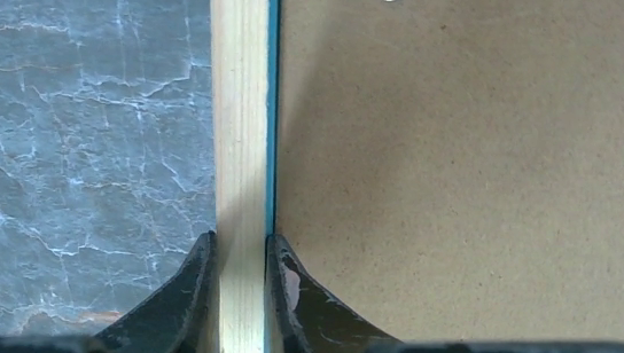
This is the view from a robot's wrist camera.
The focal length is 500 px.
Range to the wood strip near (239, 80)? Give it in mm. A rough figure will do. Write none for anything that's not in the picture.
144 mm
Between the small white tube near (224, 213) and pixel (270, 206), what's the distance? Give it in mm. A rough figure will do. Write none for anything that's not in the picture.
none
